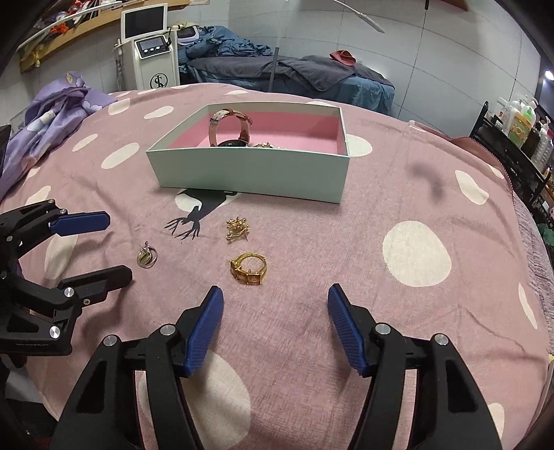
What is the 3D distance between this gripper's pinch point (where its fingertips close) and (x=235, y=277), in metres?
0.03

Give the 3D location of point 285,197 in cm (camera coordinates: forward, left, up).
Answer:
(19.3, -0.8, 3.3)

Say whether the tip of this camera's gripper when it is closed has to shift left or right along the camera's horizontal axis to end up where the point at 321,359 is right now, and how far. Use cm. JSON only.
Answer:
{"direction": "right", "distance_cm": 2.3}

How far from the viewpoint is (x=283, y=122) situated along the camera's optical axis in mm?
275

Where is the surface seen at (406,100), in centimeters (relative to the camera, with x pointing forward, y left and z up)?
(92.3, -78.5, 80.7)

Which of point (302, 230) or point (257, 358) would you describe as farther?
point (302, 230)

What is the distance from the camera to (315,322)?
11.5 cm

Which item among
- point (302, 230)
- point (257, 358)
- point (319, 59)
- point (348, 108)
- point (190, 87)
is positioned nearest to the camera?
point (257, 358)

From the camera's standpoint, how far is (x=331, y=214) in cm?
17.8

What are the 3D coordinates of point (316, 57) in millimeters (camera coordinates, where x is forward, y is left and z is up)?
(706, -178, 792)

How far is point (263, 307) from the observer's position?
0.12 meters

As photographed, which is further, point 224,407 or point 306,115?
point 306,115

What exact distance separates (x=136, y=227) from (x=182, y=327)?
0.449 feet

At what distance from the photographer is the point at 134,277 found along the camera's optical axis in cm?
13.2

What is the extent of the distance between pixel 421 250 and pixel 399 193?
0.07 m

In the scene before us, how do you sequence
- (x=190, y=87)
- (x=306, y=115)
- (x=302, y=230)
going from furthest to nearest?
(x=190, y=87) → (x=306, y=115) → (x=302, y=230)

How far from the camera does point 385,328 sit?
0.234 ft

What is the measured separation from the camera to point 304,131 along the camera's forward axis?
0.915 ft

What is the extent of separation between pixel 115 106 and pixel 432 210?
735 millimetres

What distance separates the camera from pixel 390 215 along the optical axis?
17.4 cm

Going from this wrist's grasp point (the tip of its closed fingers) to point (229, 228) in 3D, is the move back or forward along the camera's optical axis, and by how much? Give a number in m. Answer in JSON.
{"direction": "forward", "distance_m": 0.038}

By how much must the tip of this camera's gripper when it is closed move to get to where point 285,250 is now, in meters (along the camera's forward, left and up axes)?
(0.024, -0.005, 0.024)

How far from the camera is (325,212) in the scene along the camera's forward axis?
0.588 ft

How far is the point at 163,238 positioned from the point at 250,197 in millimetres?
87

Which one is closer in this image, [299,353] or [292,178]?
[299,353]

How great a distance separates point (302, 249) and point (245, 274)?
0.05m

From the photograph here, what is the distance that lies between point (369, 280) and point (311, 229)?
6.1 centimetres
